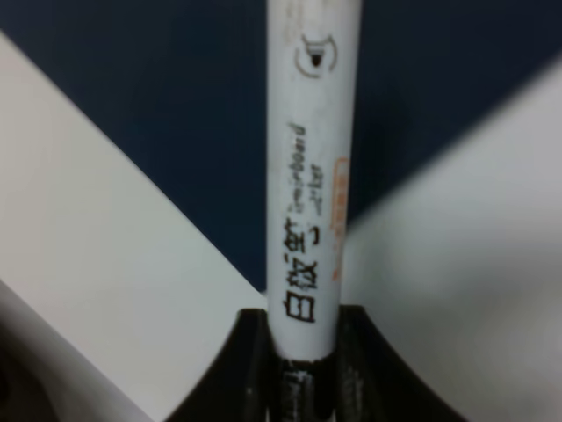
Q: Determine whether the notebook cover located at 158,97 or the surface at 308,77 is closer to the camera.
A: surface at 308,77
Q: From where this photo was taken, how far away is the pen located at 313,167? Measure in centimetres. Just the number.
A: 9.3
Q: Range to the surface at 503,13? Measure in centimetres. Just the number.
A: 17.3
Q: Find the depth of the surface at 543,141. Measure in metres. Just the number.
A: 0.199
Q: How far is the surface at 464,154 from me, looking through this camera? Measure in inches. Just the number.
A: 8.0
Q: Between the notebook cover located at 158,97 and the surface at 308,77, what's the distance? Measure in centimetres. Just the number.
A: 11.7
